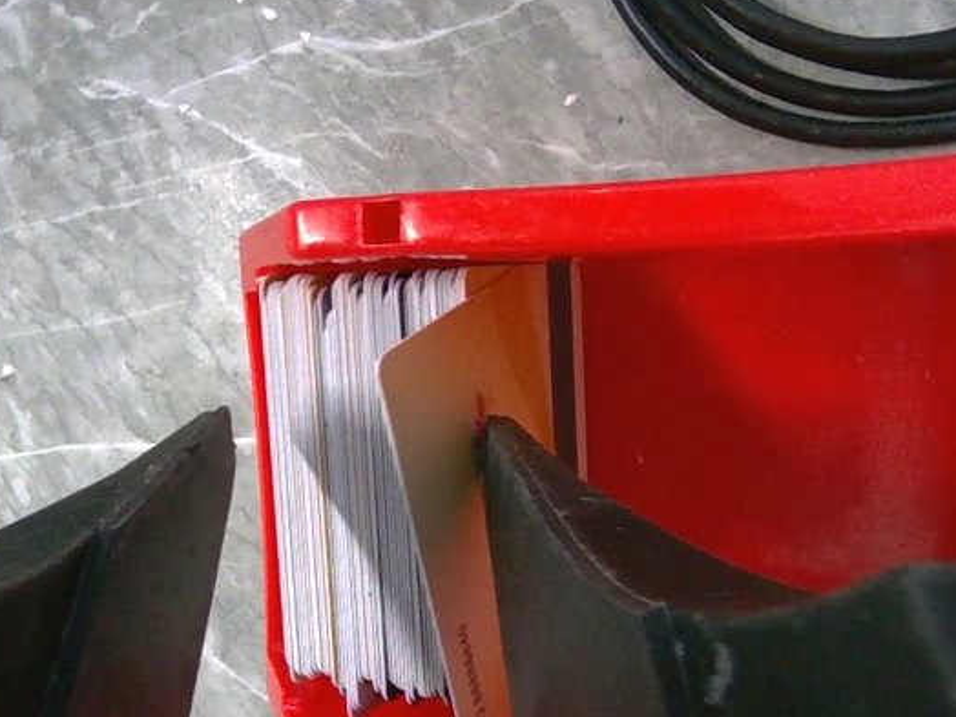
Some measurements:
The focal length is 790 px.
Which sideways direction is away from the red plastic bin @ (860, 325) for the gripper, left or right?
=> left
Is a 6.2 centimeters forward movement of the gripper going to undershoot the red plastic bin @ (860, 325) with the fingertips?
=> No
